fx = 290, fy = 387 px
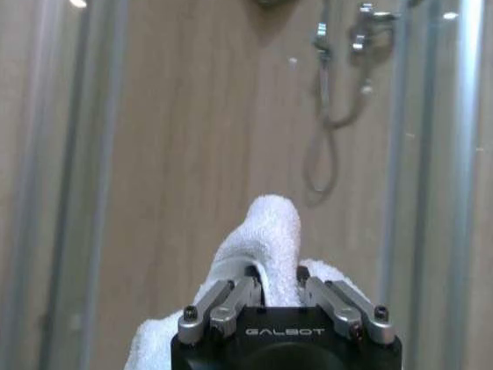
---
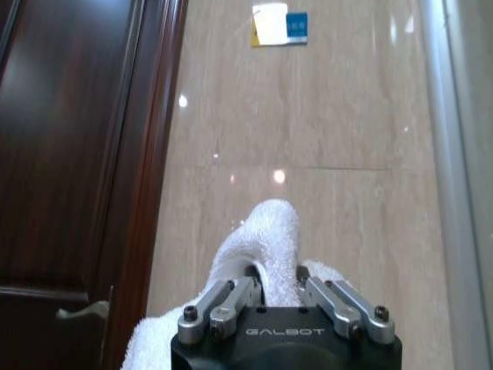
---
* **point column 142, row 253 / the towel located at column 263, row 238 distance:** 16.4 in
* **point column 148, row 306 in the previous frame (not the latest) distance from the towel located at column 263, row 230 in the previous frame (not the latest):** 30.6 in
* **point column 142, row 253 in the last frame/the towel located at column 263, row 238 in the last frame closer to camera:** the towel located at column 263, row 238 in the last frame
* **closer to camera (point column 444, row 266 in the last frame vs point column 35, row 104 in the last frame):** point column 444, row 266 in the last frame
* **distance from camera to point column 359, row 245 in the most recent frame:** 20.0 in
